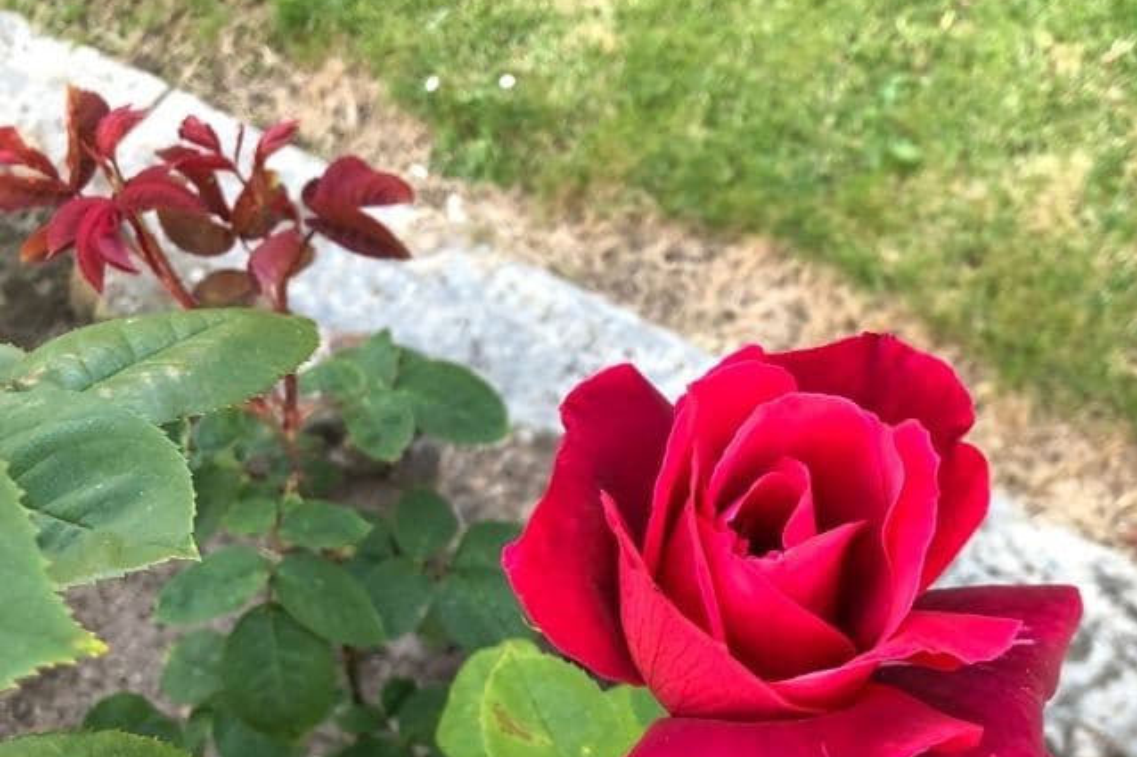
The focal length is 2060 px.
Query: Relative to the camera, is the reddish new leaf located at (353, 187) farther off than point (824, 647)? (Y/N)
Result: Y.
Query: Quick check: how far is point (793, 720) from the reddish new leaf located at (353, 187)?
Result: ~21.5 cm.
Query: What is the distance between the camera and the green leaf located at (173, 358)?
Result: ~38.5 cm.
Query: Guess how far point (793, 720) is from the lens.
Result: ~35.5 cm.
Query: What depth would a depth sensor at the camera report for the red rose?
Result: ~34.9 cm.
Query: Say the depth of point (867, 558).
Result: ~35.6 cm.
